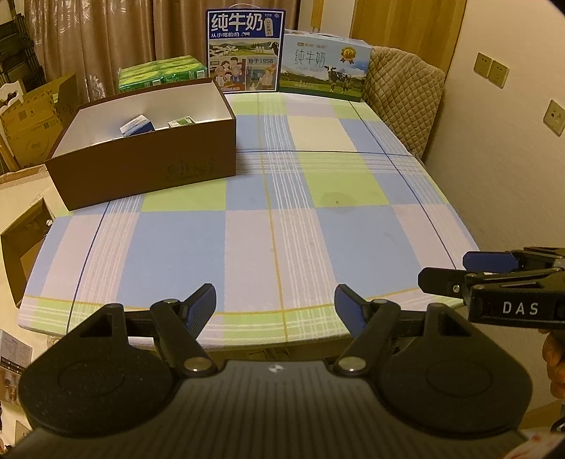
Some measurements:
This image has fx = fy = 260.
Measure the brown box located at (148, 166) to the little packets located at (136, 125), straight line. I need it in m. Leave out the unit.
0.150
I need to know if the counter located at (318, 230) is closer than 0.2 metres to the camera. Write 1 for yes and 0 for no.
0
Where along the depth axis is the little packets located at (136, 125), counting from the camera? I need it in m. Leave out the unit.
0.463
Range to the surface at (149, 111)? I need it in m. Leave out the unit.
0.534
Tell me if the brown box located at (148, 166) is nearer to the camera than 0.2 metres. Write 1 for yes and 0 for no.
0
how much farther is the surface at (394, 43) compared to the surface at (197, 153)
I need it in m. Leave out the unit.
0.331
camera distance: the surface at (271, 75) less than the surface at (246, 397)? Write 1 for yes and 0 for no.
0
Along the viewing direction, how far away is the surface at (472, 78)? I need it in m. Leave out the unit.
0.702
